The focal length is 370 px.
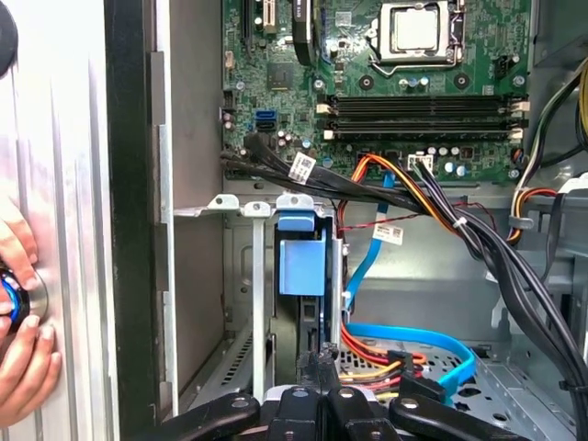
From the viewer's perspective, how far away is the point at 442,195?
0.815 ft

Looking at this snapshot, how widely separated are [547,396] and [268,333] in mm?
212

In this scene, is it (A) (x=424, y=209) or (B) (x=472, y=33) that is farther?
(B) (x=472, y=33)

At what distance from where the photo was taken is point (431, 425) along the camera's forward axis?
101 mm

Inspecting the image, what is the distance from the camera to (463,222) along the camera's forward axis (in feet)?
0.800

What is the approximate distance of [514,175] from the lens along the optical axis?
28.8cm

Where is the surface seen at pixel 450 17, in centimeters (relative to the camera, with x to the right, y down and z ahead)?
(12.3, -16.2, 28.1)

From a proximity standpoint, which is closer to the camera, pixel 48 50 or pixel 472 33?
pixel 472 33

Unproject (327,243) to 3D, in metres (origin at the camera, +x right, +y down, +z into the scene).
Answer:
(0.017, 0.009, 0.181)

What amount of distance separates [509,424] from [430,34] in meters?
0.280

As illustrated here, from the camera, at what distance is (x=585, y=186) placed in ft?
0.712

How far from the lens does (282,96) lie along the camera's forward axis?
30.3cm

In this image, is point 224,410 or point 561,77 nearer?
point 224,410

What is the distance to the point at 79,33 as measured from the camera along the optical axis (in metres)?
0.335

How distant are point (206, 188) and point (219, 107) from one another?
2.88 inches

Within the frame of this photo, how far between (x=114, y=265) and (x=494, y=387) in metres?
0.263

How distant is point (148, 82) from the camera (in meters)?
0.157

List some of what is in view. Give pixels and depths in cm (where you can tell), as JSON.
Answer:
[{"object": "blue data cable", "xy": [367, 262]}, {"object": "multicoloured power leads", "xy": [418, 192], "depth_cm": 24.8}]
